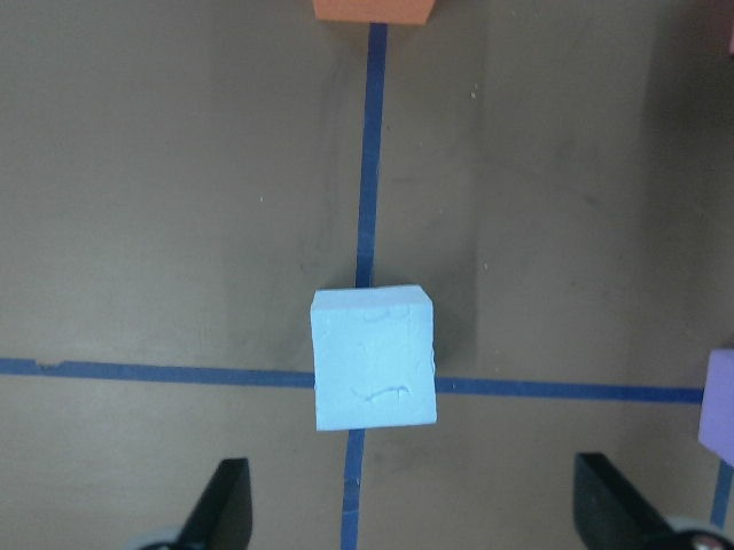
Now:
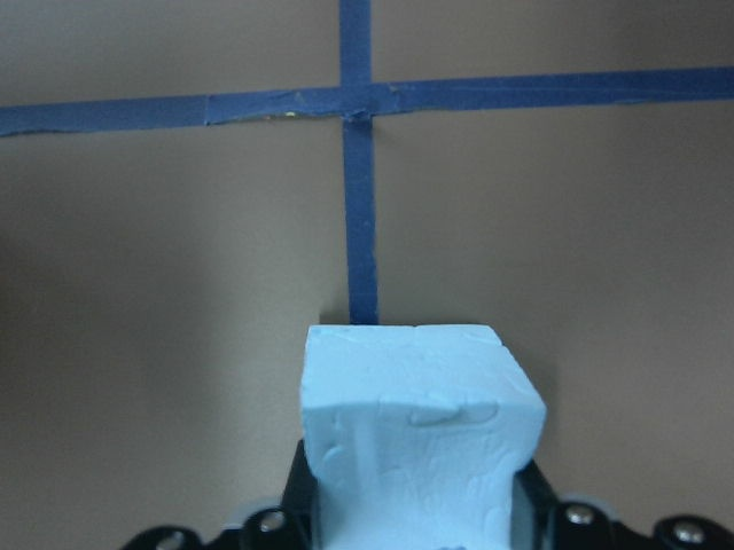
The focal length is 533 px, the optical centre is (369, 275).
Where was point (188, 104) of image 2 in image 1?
out of view
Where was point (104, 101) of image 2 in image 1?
out of view
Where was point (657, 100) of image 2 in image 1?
out of view
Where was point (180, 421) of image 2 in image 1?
out of view
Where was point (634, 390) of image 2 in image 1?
[103, 132]
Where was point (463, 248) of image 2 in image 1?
out of view
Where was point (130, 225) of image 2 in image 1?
out of view
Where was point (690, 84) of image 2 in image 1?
out of view
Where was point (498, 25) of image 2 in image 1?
out of view
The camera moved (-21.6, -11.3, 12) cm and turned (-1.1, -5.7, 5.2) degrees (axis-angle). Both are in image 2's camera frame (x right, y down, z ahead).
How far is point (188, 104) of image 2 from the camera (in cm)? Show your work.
Same point in image 1: out of view, so can't triangulate
Estimated depth ≈ 17.7 cm
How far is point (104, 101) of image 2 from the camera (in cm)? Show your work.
Same point in image 1: out of view, so can't triangulate
Estimated depth ≈ 17.9 cm
